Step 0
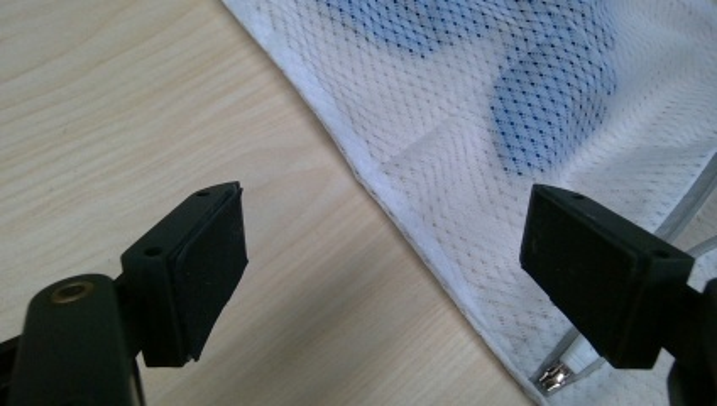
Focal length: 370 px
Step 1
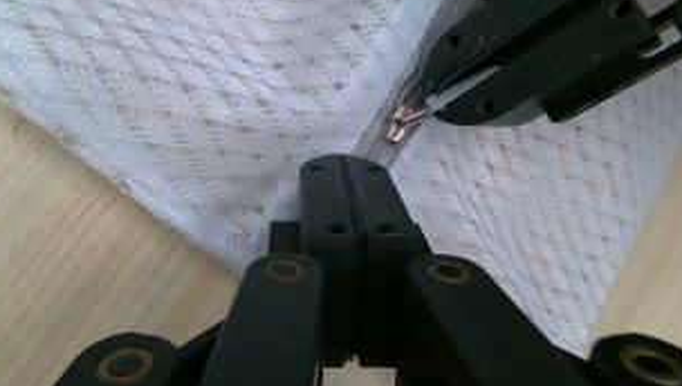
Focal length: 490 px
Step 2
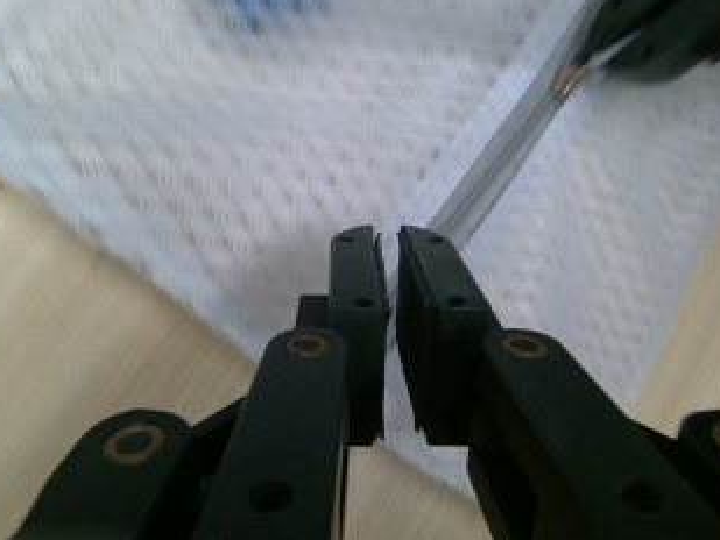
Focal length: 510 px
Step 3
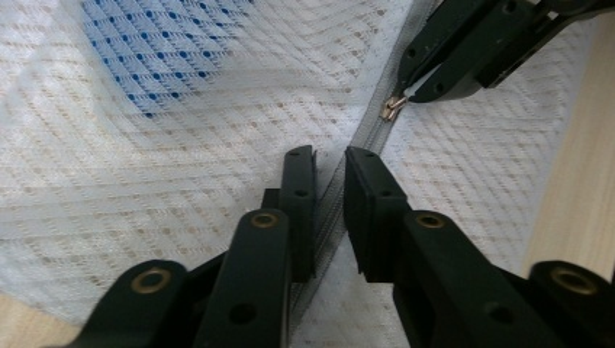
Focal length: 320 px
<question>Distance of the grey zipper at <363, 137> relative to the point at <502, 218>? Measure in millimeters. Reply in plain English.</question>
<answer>Best guess: 66 millimetres.</answer>
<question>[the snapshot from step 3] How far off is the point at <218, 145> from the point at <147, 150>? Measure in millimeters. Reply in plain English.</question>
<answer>Close to 24 millimetres.</answer>
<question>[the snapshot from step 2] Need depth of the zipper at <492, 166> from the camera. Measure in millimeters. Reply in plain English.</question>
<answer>Close to 141 millimetres.</answer>
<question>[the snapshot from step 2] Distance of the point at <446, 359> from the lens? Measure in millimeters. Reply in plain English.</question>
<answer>71 millimetres.</answer>
